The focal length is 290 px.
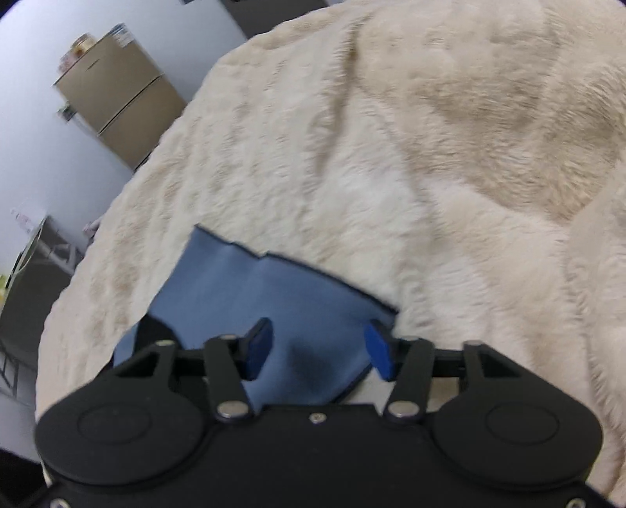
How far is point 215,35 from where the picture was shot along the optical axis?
1272mm

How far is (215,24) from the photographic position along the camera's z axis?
48.65 inches

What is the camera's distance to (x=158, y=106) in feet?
3.161

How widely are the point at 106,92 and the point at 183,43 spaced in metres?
0.682

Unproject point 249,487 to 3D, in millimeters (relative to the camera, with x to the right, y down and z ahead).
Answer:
(-12, 38, 35)

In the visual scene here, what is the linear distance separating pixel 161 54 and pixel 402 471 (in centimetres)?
183.7

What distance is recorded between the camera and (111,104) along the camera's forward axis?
2.723ft

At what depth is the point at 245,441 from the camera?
0.047m

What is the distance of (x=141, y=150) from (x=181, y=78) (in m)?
0.622

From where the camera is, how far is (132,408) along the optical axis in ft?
0.155

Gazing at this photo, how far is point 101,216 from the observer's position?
1.242 m

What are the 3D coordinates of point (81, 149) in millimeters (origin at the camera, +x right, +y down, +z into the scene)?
(-1253, -569, 1060)

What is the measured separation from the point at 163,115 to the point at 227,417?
1.310 metres

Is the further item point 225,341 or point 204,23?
point 204,23

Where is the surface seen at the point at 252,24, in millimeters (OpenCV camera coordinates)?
(-427, -1464, 1359)

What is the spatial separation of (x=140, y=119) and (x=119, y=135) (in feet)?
0.354

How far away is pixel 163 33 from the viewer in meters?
1.086

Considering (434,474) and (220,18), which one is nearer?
(434,474)

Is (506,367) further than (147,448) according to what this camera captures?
Yes

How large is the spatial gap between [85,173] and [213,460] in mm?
1700

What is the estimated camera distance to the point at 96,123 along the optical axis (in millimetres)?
825

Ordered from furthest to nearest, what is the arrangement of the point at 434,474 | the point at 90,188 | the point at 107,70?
the point at 90,188, the point at 107,70, the point at 434,474

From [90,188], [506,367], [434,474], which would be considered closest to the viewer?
[434,474]
